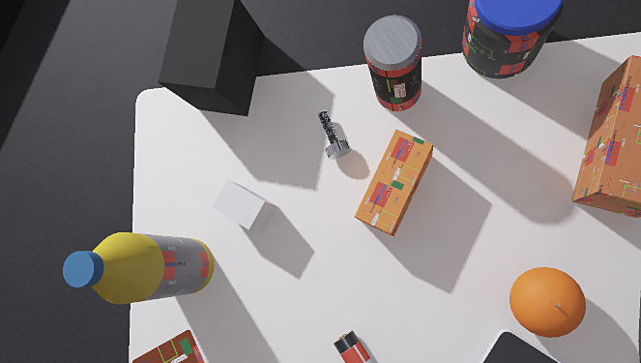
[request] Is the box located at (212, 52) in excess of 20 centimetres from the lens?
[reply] Yes
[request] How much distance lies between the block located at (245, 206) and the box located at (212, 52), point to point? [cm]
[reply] Close to 17.0 centimetres.
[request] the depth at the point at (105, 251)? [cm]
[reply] It's about 42.1 centimetres away.
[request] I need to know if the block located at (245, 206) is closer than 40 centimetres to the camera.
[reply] No
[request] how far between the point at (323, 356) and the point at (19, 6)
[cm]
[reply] Around 65.7 centimetres, point to point.
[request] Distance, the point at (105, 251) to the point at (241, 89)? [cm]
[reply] Just about 24.5 centimetres.
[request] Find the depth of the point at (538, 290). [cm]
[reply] It's 44.7 centimetres away.
